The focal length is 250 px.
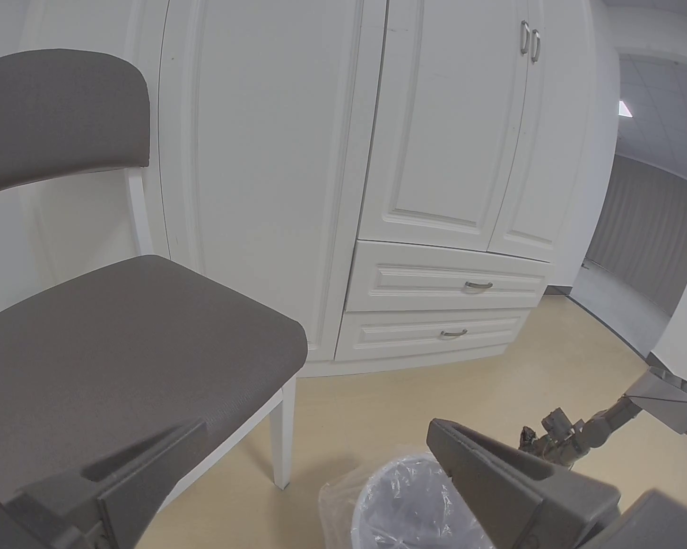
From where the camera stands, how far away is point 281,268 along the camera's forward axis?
1.717 ft

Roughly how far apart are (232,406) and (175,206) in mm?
422

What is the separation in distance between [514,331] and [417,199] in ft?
2.445

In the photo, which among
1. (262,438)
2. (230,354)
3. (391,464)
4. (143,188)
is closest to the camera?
(230,354)

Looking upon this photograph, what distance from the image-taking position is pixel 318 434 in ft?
1.774

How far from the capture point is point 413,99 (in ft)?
1.438

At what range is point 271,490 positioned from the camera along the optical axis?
38.7 centimetres

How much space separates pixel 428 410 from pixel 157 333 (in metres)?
0.737

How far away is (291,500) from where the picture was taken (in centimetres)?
37.6

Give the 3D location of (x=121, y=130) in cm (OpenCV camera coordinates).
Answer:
(-33.6, -24.2, 26.3)

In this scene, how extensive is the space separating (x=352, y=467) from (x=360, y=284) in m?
0.443

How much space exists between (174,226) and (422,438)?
796 millimetres

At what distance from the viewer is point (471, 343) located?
83.1cm

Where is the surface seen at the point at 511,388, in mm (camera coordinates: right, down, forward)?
(656, 411, 782)

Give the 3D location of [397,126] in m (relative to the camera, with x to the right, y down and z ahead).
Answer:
(0.113, -0.297, 0.456)

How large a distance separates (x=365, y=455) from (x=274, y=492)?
23.7 centimetres

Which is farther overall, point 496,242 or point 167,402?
point 496,242

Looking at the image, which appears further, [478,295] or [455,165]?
[478,295]

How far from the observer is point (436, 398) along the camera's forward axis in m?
0.707

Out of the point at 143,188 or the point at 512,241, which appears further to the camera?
the point at 512,241

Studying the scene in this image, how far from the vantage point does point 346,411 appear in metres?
0.624

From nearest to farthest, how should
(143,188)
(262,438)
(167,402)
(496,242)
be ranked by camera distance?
(167,402)
(143,188)
(262,438)
(496,242)

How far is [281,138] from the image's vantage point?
412 mm
